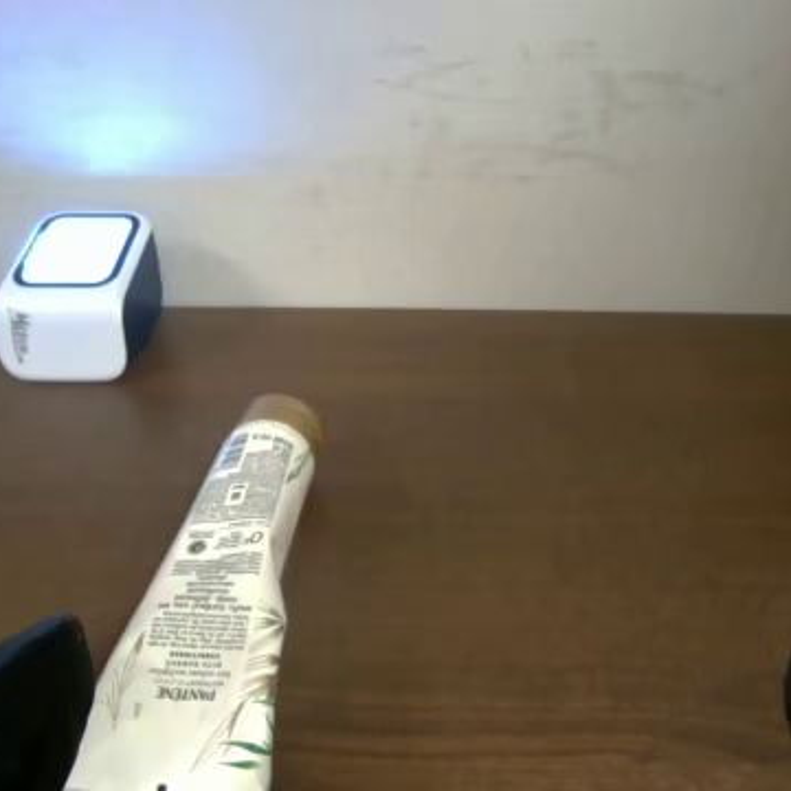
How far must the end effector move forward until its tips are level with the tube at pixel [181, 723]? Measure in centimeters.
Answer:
10.1 cm
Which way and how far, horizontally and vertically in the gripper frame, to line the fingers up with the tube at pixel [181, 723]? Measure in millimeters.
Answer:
87 mm left, 132 mm down
